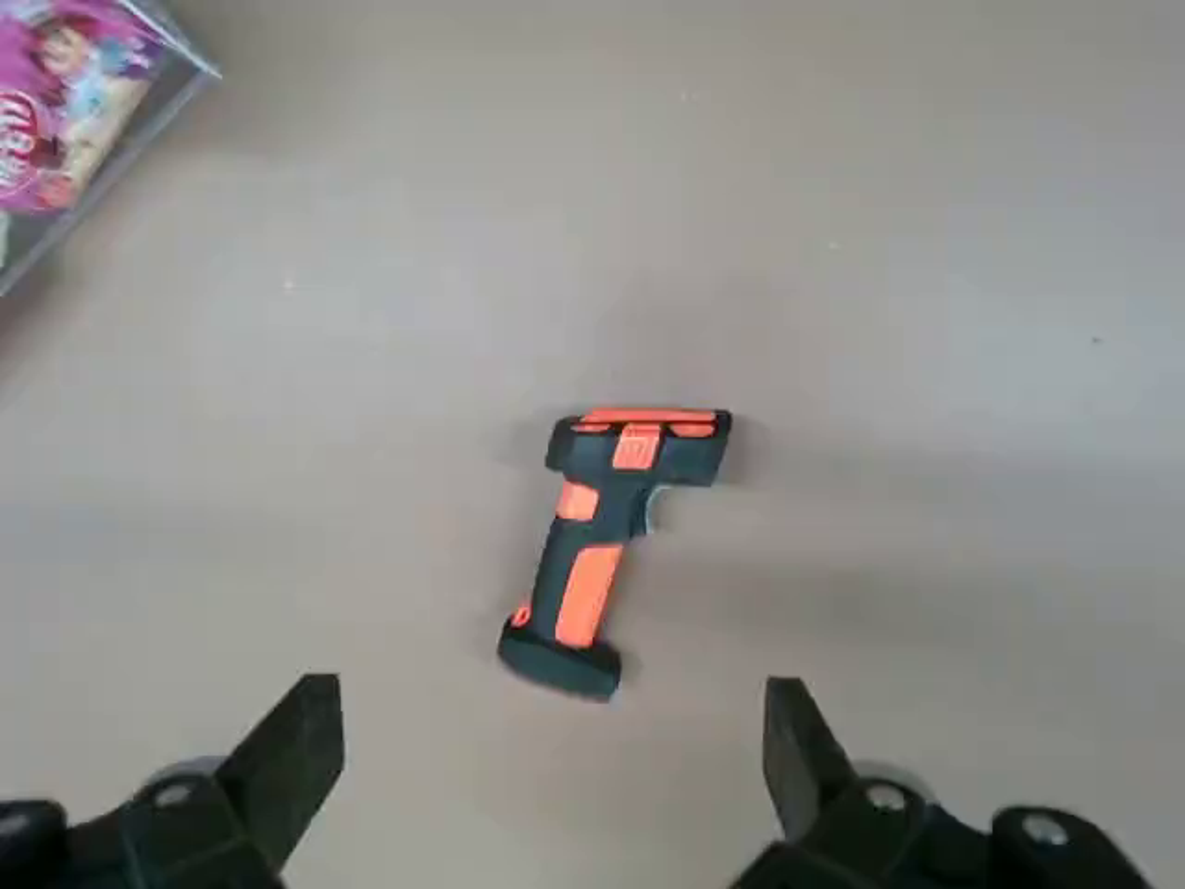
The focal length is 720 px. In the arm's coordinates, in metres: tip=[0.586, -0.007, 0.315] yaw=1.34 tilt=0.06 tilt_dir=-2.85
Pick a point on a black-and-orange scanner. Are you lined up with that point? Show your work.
Black-and-orange scanner: at (615, 458)
Where the gripper would land: (602, 505)
Offset right in the image: about 0.009 m
Offset up in the image: about 0.029 m
Image right, in the arm's axes = (cos(yaw), sin(yaw)) = (cos(1.34), sin(1.34)) = (0.229, 0.973)
Image up, in the arm's axes = (-sin(yaw), cos(yaw)) = (-0.973, 0.229)
Move = offset right * image right + offset up * image up = 0.009 * (0.229, 0.973) + 0.029 * (-0.973, 0.229) = (-0.026, 0.015) m
Target = tip + move = (0.586, -0.007) + (-0.026, 0.015) = (0.560, 0.008) m
Length of the move = sqrt((-0.026)^2 + 0.015^2) = 0.030 m
Lined up (within 0.02 m)? 0.030 >= 0.02, so no
